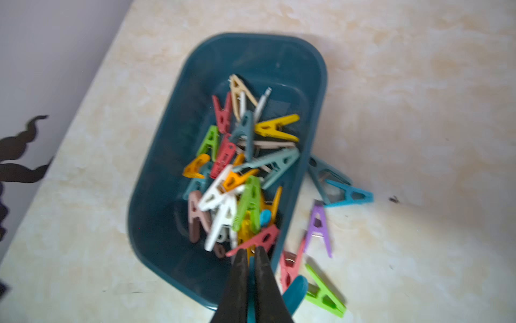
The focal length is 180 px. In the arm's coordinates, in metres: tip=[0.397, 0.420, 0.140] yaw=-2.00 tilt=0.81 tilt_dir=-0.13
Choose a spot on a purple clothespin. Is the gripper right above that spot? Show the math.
Purple clothespin: at (318, 227)
Where the gripper would land: (274, 246)
Offset right in the picture: about 0.036 m
Offset up in the picture: about 0.013 m
Picture right, in the arm's axes = (cos(yaw), sin(yaw)) = (cos(-2.00), sin(-2.00)) = (-0.416, -0.909)
Picture up, in the arm's axes = (-sin(yaw), cos(yaw)) = (0.909, -0.416)
Move = offset right * picture right + offset up * picture up = 0.036 * (-0.416, -0.909) + 0.013 * (0.909, -0.416) = (-0.003, -0.038) m
Goal = tip + move = (0.397, 0.420) + (-0.003, -0.038) = (0.394, 0.382) m
Distance to move = sqrt((-0.003)^2 + (-0.038)^2) = 0.038 m
Lined up (within 0.02 m)? 0.038 >= 0.02, so no
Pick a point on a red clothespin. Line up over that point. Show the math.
Red clothespin: at (223, 115)
Where the gripper would land: (274, 246)
Offset right in the picture: about -0.075 m
Offset up in the picture: about 0.144 m
Picture right, in the arm's axes = (cos(yaw), sin(yaw)) = (cos(-2.00), sin(-2.00)) = (-0.416, -0.909)
Picture up, in the arm's axes = (-sin(yaw), cos(yaw)) = (0.909, -0.416)
Move = offset right * picture right + offset up * picture up = -0.075 * (-0.416, -0.909) + 0.144 * (0.909, -0.416) = (0.162, 0.008) m
Goal = tip + move = (0.397, 0.420) + (0.162, 0.008) = (0.559, 0.428) m
Distance to move = sqrt(0.162^2 + 0.008^2) = 0.162 m
Lined up to begin with (within 0.02 m)? 0.162 >= 0.02, so no
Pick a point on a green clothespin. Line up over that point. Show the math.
Green clothespin: at (318, 298)
Where the gripper would land: (274, 246)
Offset right in the picture: about 0.031 m
Offset up in the picture: about -0.050 m
Picture right, in the arm's axes = (cos(yaw), sin(yaw)) = (cos(-2.00), sin(-2.00)) = (-0.416, -0.909)
Picture up, in the arm's axes = (-sin(yaw), cos(yaw)) = (0.909, -0.416)
Move = offset right * picture right + offset up * picture up = 0.031 * (-0.416, -0.909) + (-0.050) * (0.909, -0.416) = (-0.058, -0.007) m
Goal = tip + move = (0.397, 0.420) + (-0.058, -0.007) = (0.339, 0.413) m
Distance to move = sqrt((-0.058)^2 + (-0.007)^2) = 0.058 m
Lined up to begin with (within 0.02 m)? 0.058 >= 0.02, so no
